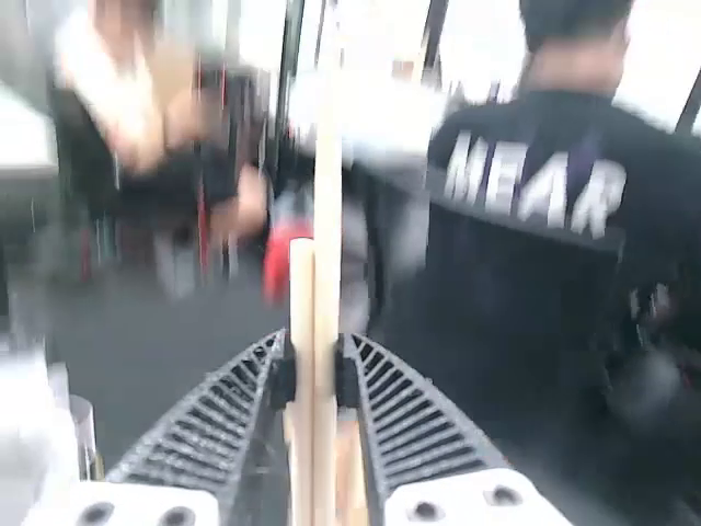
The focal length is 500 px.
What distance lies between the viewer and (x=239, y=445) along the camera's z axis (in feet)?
0.288

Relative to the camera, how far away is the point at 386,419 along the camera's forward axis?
96mm

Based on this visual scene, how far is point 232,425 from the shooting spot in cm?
9.2

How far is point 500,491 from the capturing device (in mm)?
77

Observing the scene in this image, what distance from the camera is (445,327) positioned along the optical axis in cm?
73.3

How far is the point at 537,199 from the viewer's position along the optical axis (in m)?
0.623

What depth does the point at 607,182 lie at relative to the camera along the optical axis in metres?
0.582

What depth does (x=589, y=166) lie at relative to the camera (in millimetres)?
590
